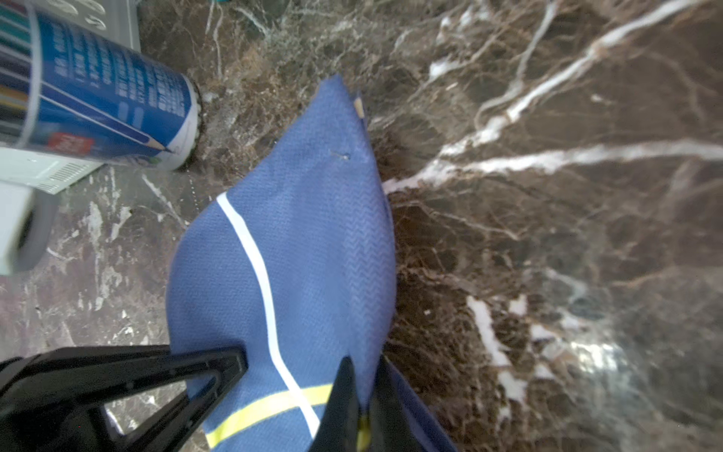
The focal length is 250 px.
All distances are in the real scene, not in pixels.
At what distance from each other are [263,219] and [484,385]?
0.125 metres

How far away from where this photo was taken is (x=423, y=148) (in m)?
0.111

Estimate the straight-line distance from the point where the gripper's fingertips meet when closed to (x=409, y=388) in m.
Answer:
0.027

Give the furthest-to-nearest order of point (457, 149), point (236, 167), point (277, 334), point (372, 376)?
point (236, 167), point (277, 334), point (457, 149), point (372, 376)

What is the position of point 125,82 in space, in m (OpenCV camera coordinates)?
(-0.127, -0.073, 0.138)

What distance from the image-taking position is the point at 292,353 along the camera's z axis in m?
0.128

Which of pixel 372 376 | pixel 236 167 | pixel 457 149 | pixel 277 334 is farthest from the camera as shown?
pixel 236 167

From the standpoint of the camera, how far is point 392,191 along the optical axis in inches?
4.61

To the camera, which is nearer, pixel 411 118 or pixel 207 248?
pixel 411 118

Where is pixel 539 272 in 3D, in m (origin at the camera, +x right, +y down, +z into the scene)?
(0.067, 0.016, 0.093)

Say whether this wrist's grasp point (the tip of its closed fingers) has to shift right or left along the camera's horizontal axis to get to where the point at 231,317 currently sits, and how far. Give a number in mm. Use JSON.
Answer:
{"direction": "left", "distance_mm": 71}

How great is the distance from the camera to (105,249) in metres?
0.247

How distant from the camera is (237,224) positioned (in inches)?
5.56

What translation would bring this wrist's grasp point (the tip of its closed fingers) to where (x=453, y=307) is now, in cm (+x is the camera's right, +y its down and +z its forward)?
(3.9, -1.9, 1.1)

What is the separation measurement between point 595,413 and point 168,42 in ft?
1.030

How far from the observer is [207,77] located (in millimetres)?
173

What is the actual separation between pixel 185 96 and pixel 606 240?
0.230m

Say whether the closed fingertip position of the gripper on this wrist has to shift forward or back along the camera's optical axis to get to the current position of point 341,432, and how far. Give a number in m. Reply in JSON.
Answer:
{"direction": "back", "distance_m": 0.035}

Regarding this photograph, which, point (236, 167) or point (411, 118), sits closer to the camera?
point (411, 118)

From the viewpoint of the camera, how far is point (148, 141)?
0.154 m

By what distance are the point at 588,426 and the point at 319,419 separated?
0.107 meters

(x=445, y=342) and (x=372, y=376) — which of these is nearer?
(x=372, y=376)

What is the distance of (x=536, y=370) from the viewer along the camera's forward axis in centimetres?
9.4

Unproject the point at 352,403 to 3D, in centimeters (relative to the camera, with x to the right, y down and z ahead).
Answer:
(-0.2, 4.6, 7.0)

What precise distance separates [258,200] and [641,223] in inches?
6.14

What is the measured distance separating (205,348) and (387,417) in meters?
0.117

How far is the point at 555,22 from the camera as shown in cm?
9.0
